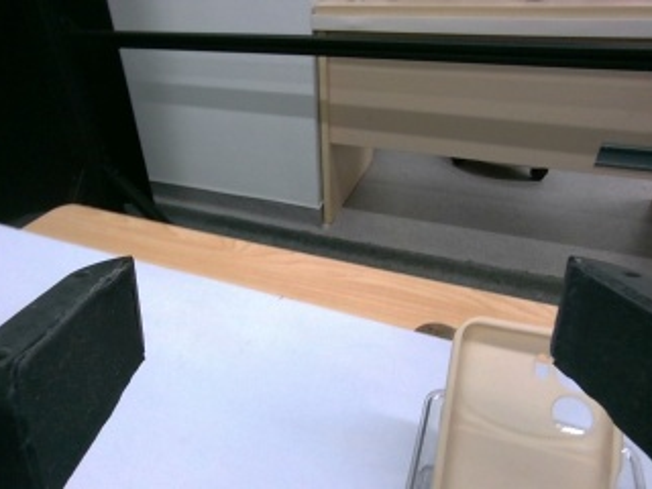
What's nearer the camera in this picture, the point at column 435, row 27 or the point at column 117, row 192? Reply in plain English. Answer: From the camera's viewpoint, the closer of the point at column 435, row 27 and the point at column 117, row 192 is the point at column 435, row 27.
Which is closer to the camera if you compare the point at column 276, row 349 and the point at column 253, row 25? Reply in plain English. Answer: Weighing the point at column 276, row 349 against the point at column 253, row 25 for camera distance, the nearer is the point at column 276, row 349.
Are the camera and the point at column 223, row 398 less than 20 centimeters apart? Answer: no
What depth would a depth sensor at the camera report for the point at column 225, row 133? (Unit: cm) Reply in plain English. Answer: The image puts the point at column 225, row 133 at a depth of 158.8 centimeters.
